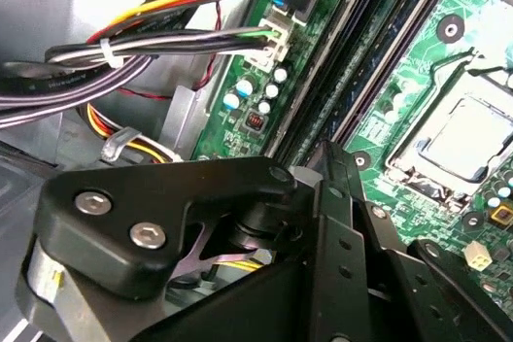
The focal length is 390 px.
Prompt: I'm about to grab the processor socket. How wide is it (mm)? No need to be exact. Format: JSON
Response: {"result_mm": 51}

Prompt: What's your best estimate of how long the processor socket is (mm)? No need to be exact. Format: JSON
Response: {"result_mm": 72}

